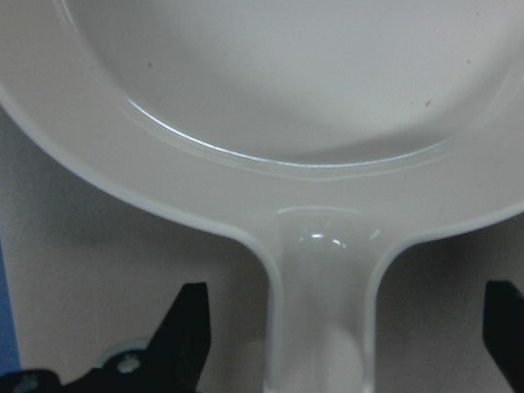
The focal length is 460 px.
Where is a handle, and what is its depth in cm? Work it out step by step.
Location: (328, 270)
Endpoints: (270, 312), (374, 314)
Apparent size = √((374 − 270)² + (314 − 312)²) = 104 px
Real size ≈ 3.5 cm
Depth = focal length × real size / apparent size = 460 × 3.5 / 104 = 15.5 cm
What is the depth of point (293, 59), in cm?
18.5
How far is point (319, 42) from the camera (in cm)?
18.5
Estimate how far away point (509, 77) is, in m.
0.195
